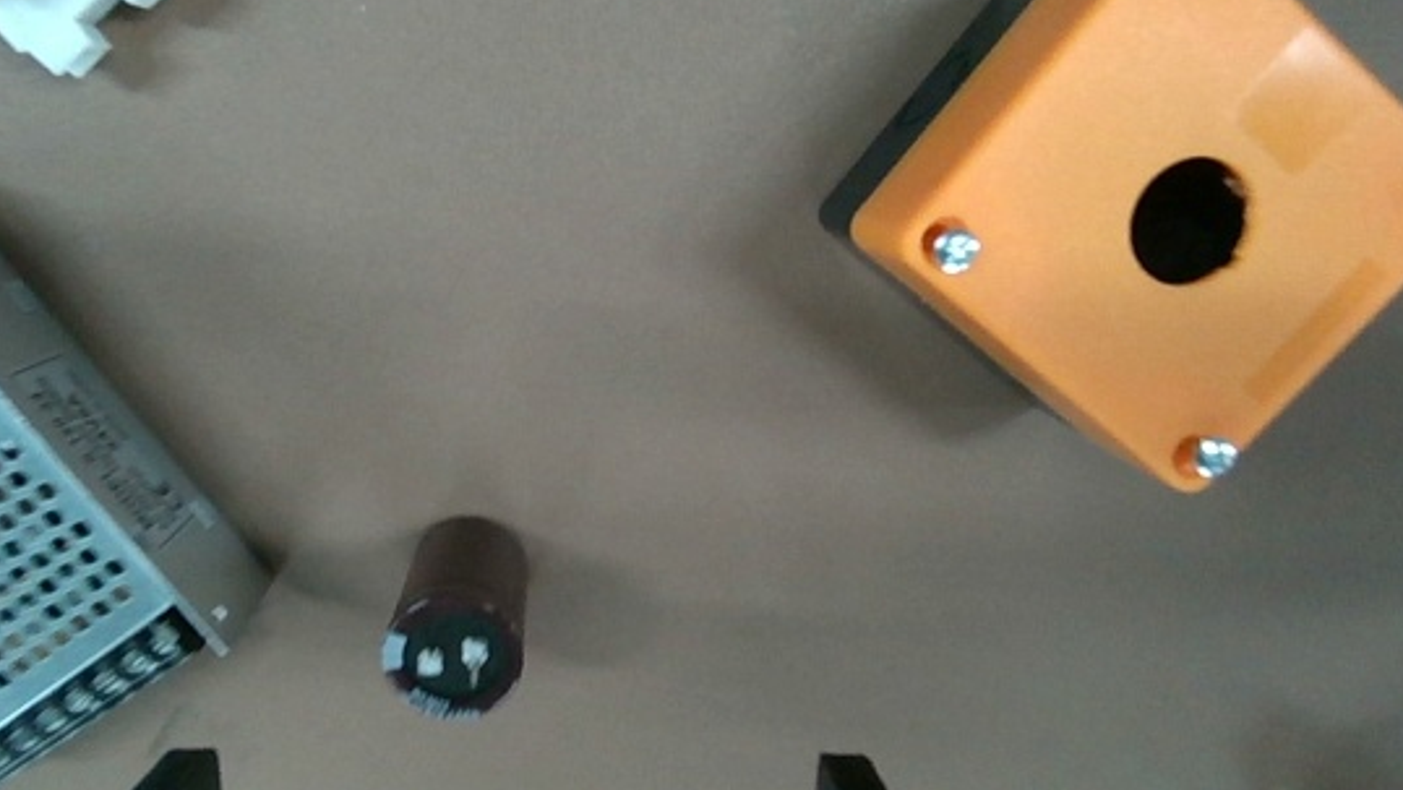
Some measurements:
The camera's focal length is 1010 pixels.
<question>How wide is the capacitor from the gripper's point of view in centimetres? Just the number.</question>
<answer>2.8</answer>
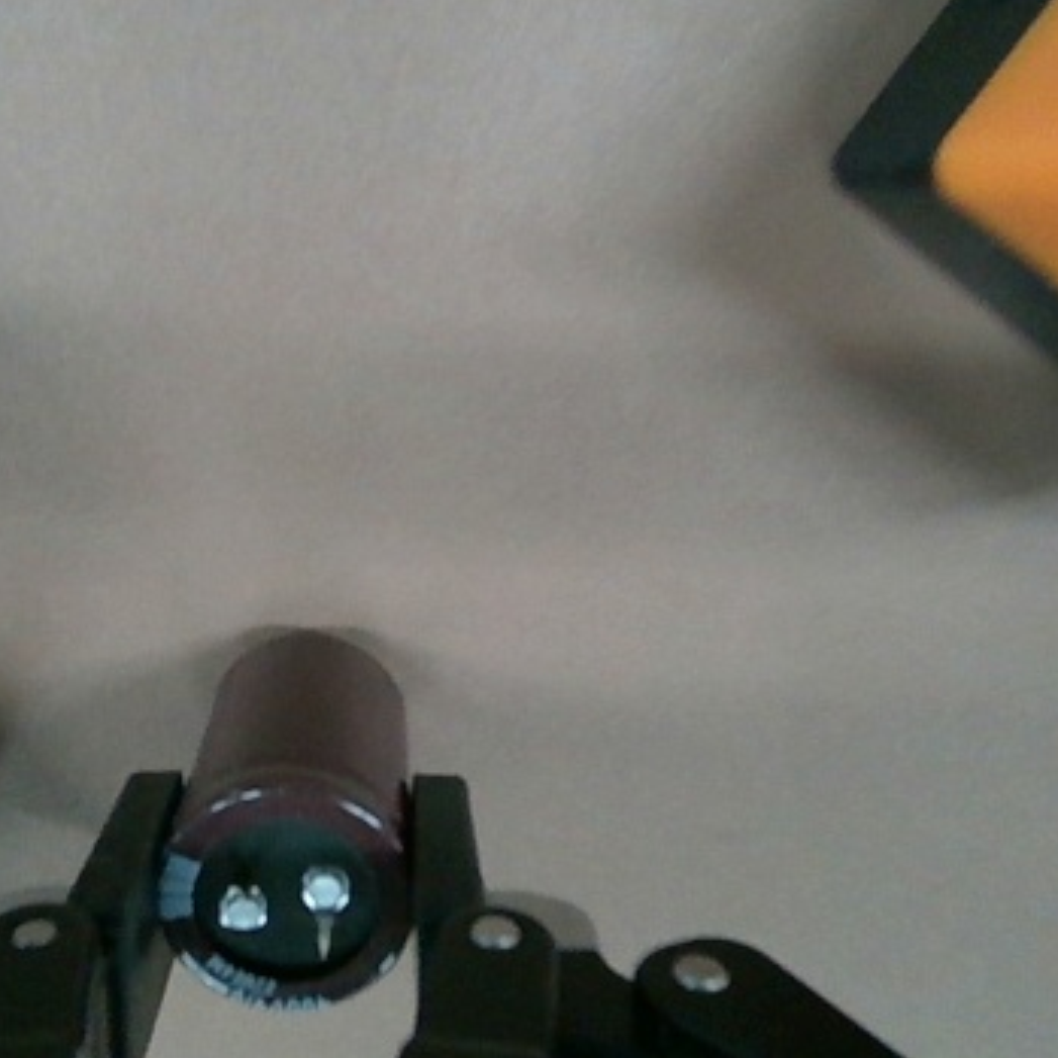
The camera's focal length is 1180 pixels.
<question>How wide is the dark capacitor from the gripper's point of view in centimetres? Just the number.</question>
<answer>2.7</answer>
